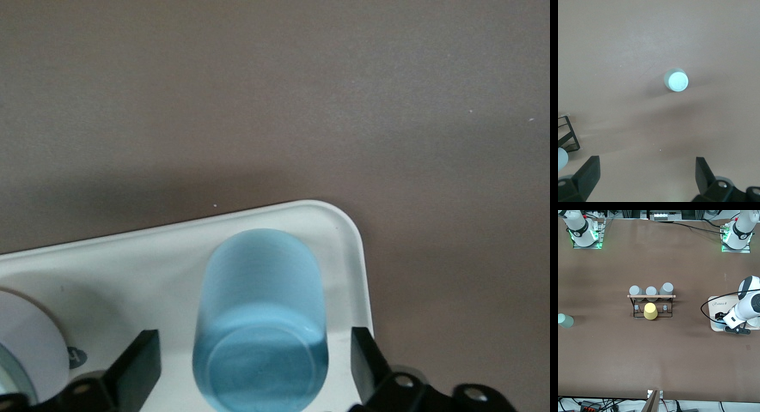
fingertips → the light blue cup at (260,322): 41 millimetres
